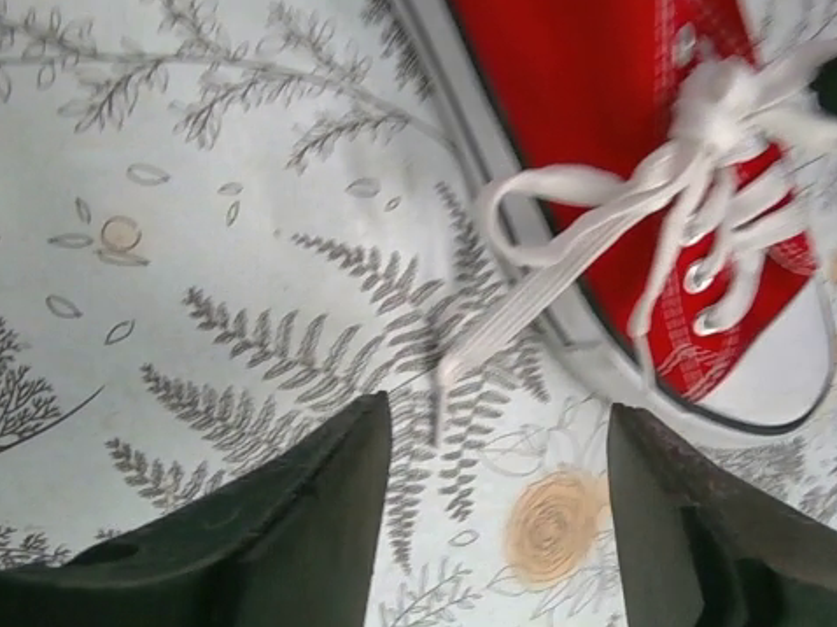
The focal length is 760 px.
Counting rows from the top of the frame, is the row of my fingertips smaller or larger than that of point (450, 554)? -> Smaller
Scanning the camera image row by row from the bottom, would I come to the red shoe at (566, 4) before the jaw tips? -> No
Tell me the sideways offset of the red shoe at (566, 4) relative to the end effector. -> Right by 14 mm
